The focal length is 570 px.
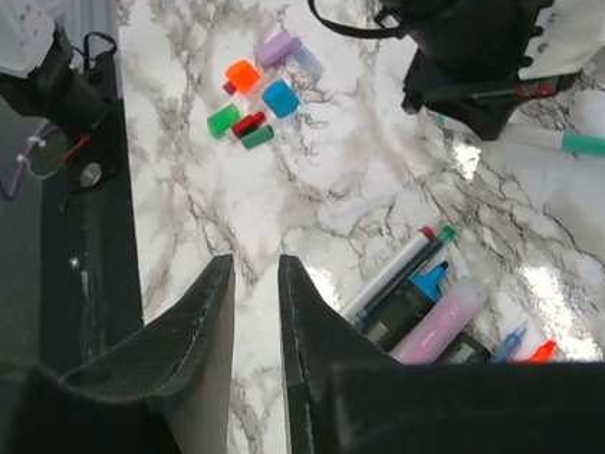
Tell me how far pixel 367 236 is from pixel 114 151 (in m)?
0.322

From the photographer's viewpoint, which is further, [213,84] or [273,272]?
[213,84]

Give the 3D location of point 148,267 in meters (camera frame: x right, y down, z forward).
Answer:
(-0.145, 0.038, 0.529)

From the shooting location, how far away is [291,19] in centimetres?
57.9

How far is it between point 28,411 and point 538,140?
42.8 centimetres

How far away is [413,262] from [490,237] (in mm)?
56

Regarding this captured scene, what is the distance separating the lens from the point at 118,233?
22.18 inches

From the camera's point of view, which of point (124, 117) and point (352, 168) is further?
point (124, 117)

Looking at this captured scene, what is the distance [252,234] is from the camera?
492 mm

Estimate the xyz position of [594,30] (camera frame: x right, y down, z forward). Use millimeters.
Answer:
(134, -90, 258)

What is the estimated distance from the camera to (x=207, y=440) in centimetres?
9.2

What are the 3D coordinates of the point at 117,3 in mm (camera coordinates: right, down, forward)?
(-253, -305, 742)

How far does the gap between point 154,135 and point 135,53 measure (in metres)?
0.145

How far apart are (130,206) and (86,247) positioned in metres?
0.062

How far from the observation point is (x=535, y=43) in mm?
293

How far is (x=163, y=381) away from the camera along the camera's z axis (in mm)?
73

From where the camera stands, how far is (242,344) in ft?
1.491

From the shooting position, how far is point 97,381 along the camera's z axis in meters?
0.072

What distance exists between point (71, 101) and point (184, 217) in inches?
7.95

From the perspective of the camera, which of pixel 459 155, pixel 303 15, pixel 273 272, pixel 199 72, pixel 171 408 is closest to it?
pixel 171 408

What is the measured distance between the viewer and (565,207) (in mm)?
388

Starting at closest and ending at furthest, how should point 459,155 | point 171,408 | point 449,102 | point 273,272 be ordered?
point 171,408 < point 449,102 < point 459,155 < point 273,272

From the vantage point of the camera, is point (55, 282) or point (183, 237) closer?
point (183, 237)
